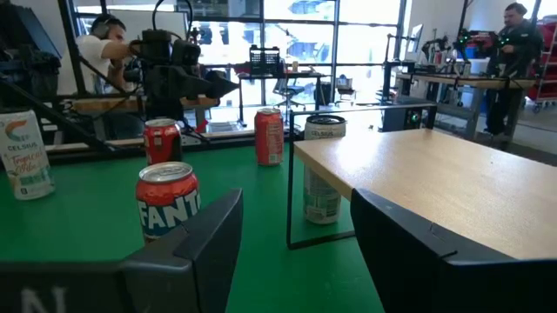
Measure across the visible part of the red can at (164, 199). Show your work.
Real span ≈ 6.3 cm
Endpoints: (138, 205), (198, 193)
Apparent span = √((198 - 138)² + (205 - 193)²) = 61 px
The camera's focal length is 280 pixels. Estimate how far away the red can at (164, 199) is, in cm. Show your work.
Distance = focal length × real span / apparent span = 280 × 6.3 / 61 = 28.9 cm
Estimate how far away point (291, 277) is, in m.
0.313
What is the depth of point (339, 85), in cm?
421.8
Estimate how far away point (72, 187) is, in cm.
53.3
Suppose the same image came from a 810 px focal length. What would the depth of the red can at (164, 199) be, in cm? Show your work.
Distance = focal length × real span / apparent span = 810 × 6.3 / 61 = 83.7 cm
